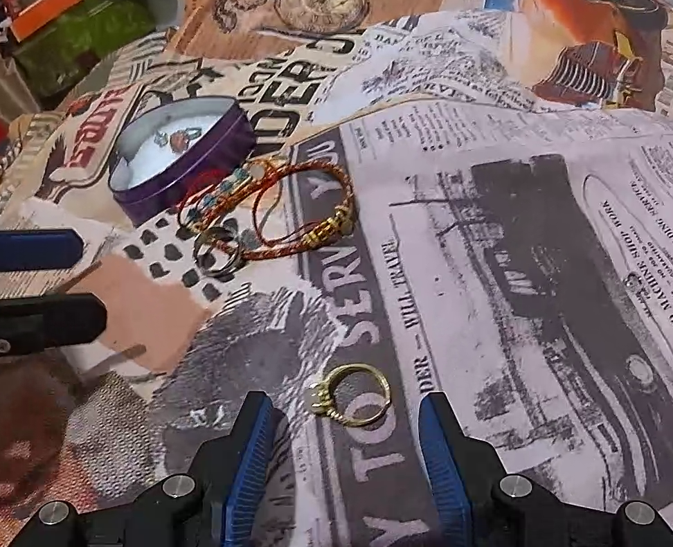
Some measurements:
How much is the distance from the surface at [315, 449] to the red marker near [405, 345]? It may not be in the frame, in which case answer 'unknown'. unknown
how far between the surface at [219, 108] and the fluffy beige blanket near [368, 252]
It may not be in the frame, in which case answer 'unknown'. unknown
